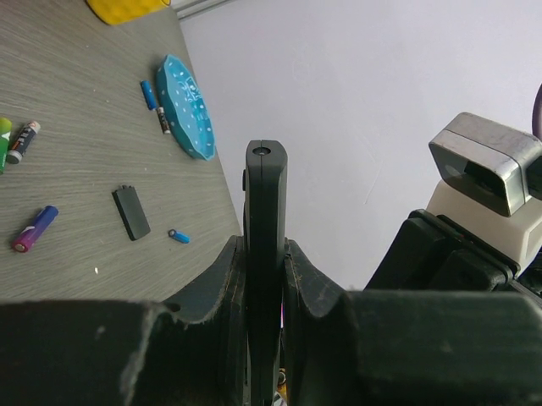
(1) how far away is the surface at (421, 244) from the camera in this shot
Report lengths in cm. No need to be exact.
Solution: Around 18 centimeters.
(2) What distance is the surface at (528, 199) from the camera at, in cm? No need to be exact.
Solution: Around 16 centimeters.
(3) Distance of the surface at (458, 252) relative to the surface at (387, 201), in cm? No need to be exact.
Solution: Around 65 centimeters.
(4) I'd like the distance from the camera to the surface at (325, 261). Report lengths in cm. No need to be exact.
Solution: Around 81 centimeters.
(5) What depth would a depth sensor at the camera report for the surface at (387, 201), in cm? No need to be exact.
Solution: Around 79 centimeters.
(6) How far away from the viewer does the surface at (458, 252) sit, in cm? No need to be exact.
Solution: Around 16 centimeters.
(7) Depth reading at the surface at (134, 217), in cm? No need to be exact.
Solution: Around 36 centimeters.
